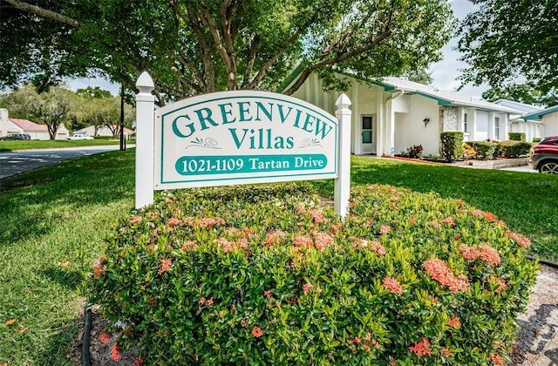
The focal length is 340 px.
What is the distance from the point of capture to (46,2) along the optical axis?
9.43 meters

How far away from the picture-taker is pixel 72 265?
3498 millimetres

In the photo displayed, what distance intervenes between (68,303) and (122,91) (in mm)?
17143

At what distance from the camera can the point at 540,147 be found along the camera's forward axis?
11281mm

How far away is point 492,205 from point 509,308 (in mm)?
4845

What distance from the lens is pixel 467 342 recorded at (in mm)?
1769

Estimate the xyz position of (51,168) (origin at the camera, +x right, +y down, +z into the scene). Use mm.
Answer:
(-8147, -516, 12031)

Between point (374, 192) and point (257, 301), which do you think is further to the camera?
point (374, 192)

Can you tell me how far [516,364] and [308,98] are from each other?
1921 centimetres

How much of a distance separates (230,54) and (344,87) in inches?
216

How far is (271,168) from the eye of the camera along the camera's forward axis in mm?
3080

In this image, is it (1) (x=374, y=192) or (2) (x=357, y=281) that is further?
(1) (x=374, y=192)

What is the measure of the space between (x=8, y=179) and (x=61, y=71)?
5033 millimetres

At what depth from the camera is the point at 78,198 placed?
6.36 m

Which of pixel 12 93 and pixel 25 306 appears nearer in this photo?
pixel 25 306

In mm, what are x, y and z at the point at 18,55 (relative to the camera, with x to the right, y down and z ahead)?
(-8401, -4123, 10828)

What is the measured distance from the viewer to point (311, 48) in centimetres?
1188

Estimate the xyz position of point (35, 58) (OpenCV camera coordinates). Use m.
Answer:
(-8.88, -4.53, 12.23)

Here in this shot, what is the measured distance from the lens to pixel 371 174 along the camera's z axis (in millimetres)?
9461

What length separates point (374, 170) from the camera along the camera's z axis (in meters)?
10.4

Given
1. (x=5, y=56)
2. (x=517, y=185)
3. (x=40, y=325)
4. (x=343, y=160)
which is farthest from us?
(x=5, y=56)

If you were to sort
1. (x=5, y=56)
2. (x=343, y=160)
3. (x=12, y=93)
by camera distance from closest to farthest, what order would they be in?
(x=343, y=160)
(x=5, y=56)
(x=12, y=93)

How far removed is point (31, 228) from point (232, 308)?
432cm
